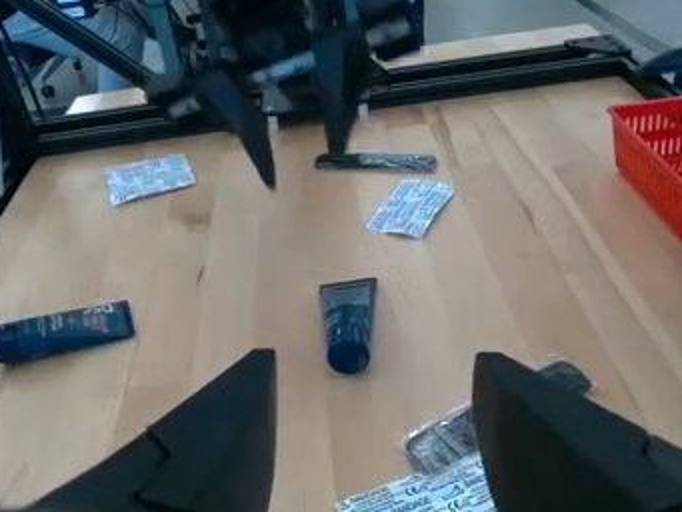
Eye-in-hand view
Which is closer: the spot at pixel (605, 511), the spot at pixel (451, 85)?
the spot at pixel (605, 511)
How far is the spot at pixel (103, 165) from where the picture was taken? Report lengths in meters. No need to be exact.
0.75 meters
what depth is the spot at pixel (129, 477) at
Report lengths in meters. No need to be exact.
0.06 meters
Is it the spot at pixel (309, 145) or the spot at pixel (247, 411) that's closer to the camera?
the spot at pixel (247, 411)
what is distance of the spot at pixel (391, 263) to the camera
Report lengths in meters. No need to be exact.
0.54 meters
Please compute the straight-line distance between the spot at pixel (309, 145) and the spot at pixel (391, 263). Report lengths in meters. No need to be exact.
0.24 meters
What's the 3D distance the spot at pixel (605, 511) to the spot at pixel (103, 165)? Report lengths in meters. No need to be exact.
0.75 meters
